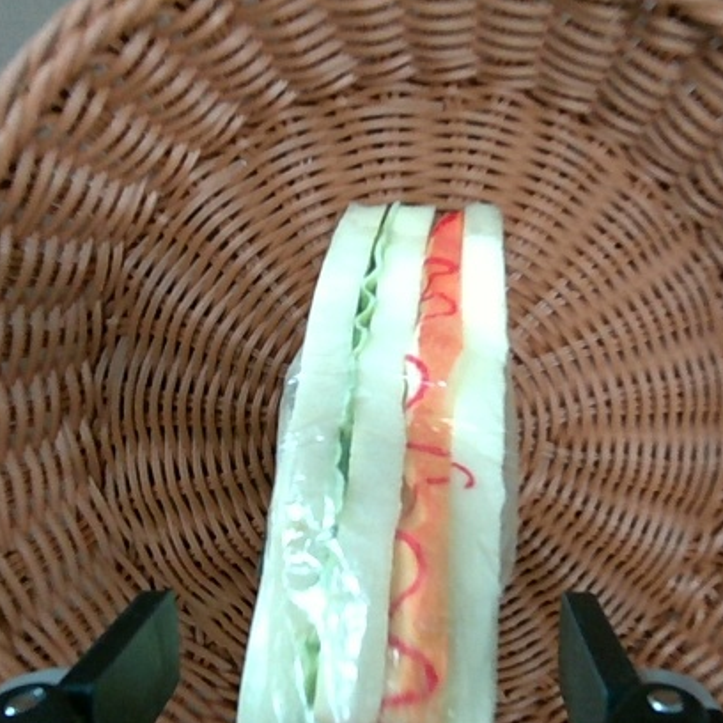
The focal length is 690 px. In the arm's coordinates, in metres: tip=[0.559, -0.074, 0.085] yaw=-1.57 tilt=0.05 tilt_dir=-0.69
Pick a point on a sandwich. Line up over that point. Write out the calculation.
Sandwich: at (394, 520)
Going straight down, the gripper lands at: (373, 606)
Offset right in the image ≈ 0.005 m
Offset up in the image ≈ 0.028 m
Image right, in the arm's axes = (cos(yaw), sin(yaw)) = (cos(-1.57), sin(-1.57)) = (0.001, -1.000)
Image up, in the arm's axes = (-sin(yaw), cos(yaw)) = (1.000, 0.001)
Move = offset right · image right + offset up · image up = 0.005 · (0.001, -1.000) + 0.028 · (1.000, 0.001) = (0.028, -0.005) m
Goal = tip + move = (0.559, -0.074) + (0.028, -0.005) = (0.587, -0.079) m
Distance to move = √(0.028² + (-0.005)²) = 0.028 m
Lined up before moving (within 0.02 m)? 0.028 ≥ 0.02, so no
